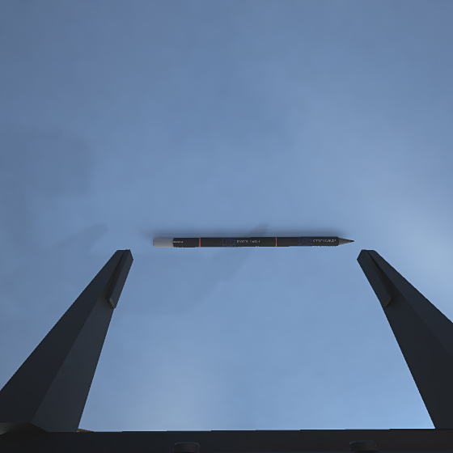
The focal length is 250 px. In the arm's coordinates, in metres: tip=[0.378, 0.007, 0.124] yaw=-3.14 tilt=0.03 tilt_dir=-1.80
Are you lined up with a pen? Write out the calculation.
Pen: at (249, 242)
Where the gripper would land: (238, 183)
Error right in the picture ≈ 0.010 m
Error up in the picture ≈ -0.044 m
Picture right, in the arm's axes = (cos(yaw), sin(yaw)) = (cos(-3.14), sin(-3.14)) = (-1.000, -0.002)
Picture up, in the arm's axes = (-sin(yaw), cos(yaw)) = (0.002, -1.000)
Move = error right × picture right + error up × picture up = 0.010 × (-1.000, -0.002) + (-0.044) × (0.002, -1.000) = (-0.010, 0.044) m
New position = tip + move = (0.378, 0.007) + (-0.010, 0.044) = (0.368, 0.051) m
Distance to move = √((-0.010)² + 0.044²) = 0.045 m
Lined up (within 0.02 m)? 0.045 ≥ 0.02, so no
